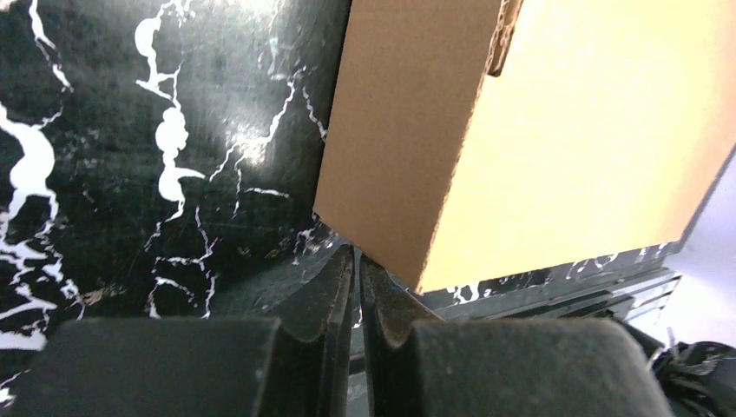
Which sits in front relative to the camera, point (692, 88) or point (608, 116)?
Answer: Point (608, 116)
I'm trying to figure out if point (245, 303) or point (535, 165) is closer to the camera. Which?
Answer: Point (535, 165)
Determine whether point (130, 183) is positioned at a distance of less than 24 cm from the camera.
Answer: Yes
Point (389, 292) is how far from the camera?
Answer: 9.7 cm
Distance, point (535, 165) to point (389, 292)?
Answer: 6.4 cm
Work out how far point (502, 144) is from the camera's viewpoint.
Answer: 10.4 cm
